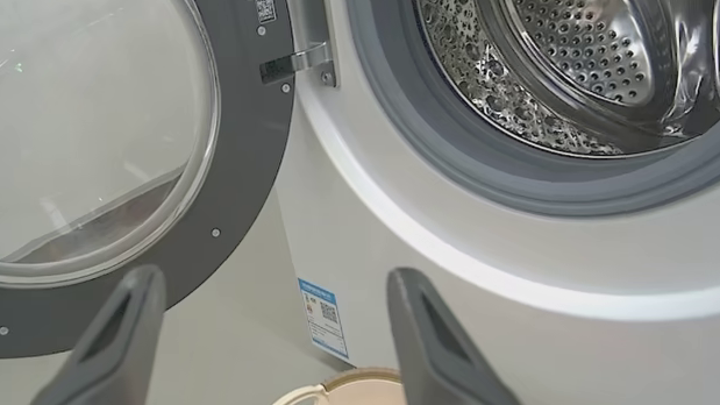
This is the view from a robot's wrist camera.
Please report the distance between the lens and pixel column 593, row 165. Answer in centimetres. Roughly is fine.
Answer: Roughly 48 centimetres
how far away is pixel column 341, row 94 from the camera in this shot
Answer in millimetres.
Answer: Roughly 592 millimetres
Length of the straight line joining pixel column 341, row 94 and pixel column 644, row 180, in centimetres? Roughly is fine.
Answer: Roughly 28 centimetres
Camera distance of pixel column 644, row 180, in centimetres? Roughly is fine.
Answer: Roughly 45 centimetres
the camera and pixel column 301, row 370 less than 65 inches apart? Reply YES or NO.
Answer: YES
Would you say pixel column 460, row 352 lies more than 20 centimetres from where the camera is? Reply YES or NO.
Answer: NO
